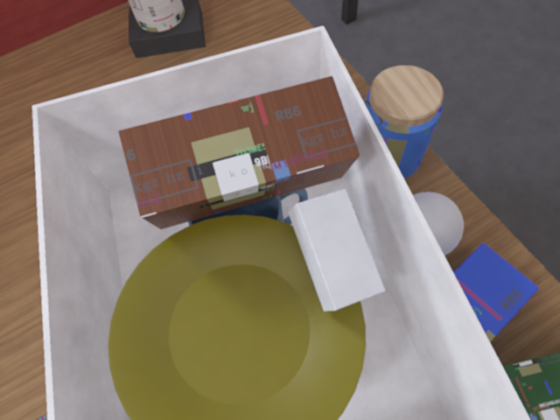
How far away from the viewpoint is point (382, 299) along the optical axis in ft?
1.57

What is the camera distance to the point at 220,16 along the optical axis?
71.2 cm

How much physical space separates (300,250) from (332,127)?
0.368 ft

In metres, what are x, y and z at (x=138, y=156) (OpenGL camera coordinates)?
(-0.112, 0.043, -0.340)

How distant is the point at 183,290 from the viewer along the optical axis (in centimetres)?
37.0

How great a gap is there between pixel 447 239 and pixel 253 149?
232 millimetres

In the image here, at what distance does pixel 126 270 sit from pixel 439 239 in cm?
35.8

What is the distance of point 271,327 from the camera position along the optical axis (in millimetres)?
358

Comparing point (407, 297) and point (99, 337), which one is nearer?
point (99, 337)

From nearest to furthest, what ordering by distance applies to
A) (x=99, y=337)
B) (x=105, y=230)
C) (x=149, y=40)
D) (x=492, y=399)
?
(x=492, y=399) < (x=99, y=337) < (x=105, y=230) < (x=149, y=40)

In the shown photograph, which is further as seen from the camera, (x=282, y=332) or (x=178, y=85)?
(x=178, y=85)

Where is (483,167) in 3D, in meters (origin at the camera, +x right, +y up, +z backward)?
(0.642, 0.134, -1.359)

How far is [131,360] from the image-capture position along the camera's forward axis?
328 millimetres

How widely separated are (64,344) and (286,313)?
176 millimetres

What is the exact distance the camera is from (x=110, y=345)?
33.0 cm

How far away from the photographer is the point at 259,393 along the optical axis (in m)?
0.33

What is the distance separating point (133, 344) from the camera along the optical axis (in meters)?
0.34
